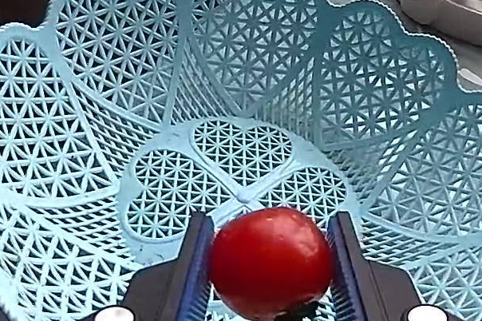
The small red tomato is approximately 2.7 cm in width.
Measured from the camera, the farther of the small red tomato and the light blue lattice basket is the light blue lattice basket.
